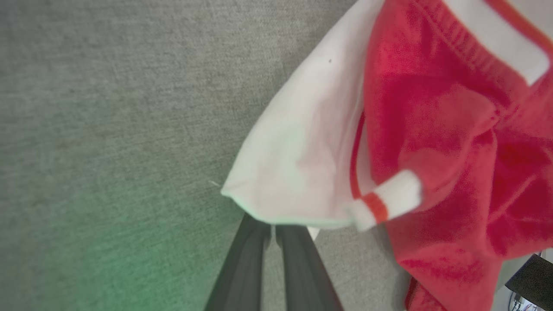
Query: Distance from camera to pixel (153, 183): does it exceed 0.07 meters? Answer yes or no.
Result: Yes
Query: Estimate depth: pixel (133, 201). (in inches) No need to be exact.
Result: It's roughly 4 inches from the lens.
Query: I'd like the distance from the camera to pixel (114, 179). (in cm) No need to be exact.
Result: Approximately 9 centimeters.
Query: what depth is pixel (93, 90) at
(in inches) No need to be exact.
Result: That's 3 inches.
